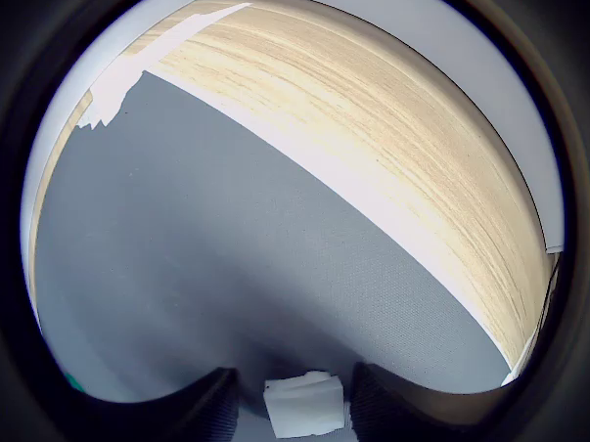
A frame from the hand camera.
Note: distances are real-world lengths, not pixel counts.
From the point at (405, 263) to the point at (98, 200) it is 11.9 centimeters.
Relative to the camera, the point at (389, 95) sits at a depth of 9.4 centimeters.
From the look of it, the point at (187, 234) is 8.2 centimeters from the camera.
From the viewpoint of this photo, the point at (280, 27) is 9.8 centimeters away.
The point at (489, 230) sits 8.9 centimeters from the camera.
